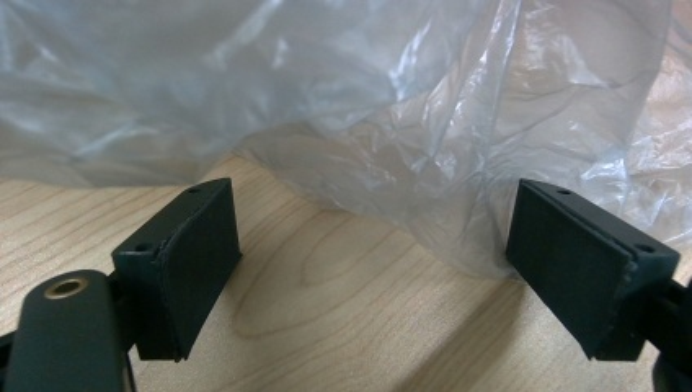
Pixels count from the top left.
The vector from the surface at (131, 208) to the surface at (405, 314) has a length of 8.2 centimetres.
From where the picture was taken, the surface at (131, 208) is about 10.0 centimetres away.
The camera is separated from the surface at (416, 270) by 10.0 centimetres.
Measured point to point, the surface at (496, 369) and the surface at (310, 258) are 5.6 centimetres apart.
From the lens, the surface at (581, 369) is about 8.7 centimetres away.
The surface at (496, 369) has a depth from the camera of 8.9 centimetres.
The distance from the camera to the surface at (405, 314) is 9.5 centimetres.
